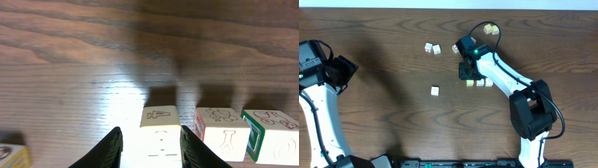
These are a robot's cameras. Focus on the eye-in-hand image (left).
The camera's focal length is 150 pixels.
Say whether the arm needs to shift left or right to align with the green-edged block at (270, 133). Return JSON.
=> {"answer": "right"}
Across and up/down, how far is the cream block at (160, 118) from where the TCP is pointing, in centimeters? Roughly is fine. Return JSON. Count left and up as positive.
=> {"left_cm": -1, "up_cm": 0}
what sideways move puts the gripper in line with the red-edged block at (222, 128), in centimeters? Roughly is fine. Return JSON. Count left as positive.
=> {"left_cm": -5}
